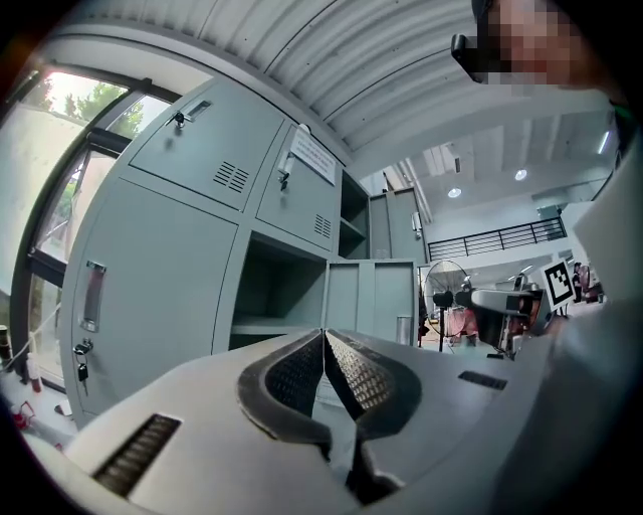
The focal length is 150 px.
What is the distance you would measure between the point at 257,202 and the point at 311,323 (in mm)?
386

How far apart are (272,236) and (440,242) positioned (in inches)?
277.59

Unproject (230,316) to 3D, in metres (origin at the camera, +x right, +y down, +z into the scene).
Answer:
(-0.170, 0.113, 0.252)

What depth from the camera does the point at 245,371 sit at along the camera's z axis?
1.99 inches

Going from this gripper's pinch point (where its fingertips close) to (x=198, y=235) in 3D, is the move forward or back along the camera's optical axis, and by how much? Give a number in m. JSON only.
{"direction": "forward", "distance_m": 0.122}

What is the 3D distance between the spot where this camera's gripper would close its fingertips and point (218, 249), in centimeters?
25.7

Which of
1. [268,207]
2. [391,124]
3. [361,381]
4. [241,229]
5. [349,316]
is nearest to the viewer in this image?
[361,381]

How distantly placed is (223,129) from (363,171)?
5.270 feet

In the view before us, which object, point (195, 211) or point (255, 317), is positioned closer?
point (195, 211)

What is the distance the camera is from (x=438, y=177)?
13.103 ft

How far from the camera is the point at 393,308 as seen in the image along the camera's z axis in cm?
36.8

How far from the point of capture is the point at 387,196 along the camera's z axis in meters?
0.737

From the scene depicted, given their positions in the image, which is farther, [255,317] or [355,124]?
[355,124]

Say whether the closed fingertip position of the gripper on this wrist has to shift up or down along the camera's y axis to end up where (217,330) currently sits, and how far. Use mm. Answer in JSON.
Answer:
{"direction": "down", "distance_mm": 82}

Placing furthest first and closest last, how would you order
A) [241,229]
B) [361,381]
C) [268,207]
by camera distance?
[268,207]
[241,229]
[361,381]

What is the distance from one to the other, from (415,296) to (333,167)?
561 mm

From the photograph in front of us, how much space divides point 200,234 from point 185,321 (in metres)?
0.155

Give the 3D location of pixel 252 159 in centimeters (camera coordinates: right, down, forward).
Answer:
(-17.2, -24.6, 32.8)

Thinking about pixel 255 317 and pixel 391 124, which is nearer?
pixel 255 317

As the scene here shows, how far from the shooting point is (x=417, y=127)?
3.321 feet

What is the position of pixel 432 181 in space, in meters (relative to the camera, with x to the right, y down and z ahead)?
(3.832, -2.570, 4.206)

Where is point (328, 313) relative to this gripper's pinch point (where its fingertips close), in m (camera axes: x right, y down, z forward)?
(0.014, 0.116, 0.325)

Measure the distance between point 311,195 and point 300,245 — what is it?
179mm

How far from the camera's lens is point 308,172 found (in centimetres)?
47.1

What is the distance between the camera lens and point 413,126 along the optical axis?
104.2 centimetres

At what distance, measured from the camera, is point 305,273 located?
554mm

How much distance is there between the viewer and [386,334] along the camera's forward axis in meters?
0.353
